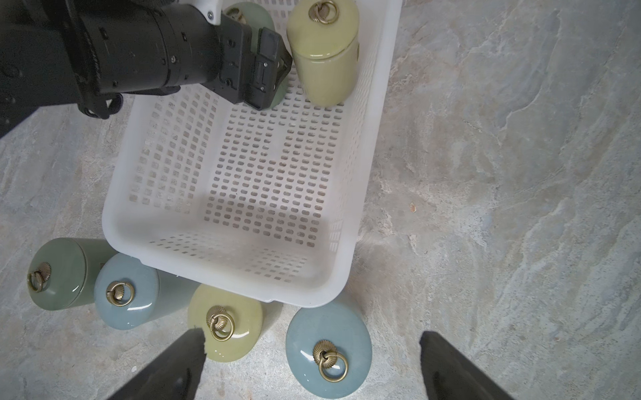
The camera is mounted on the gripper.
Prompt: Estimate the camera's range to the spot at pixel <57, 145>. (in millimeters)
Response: 412

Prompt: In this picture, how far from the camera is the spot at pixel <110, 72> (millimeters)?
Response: 164

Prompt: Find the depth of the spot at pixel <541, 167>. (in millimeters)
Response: 276

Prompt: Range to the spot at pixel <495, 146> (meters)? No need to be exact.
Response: 0.29

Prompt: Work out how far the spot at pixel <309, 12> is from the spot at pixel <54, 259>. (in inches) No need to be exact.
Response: 15

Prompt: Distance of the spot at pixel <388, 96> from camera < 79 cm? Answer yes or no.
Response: Yes.

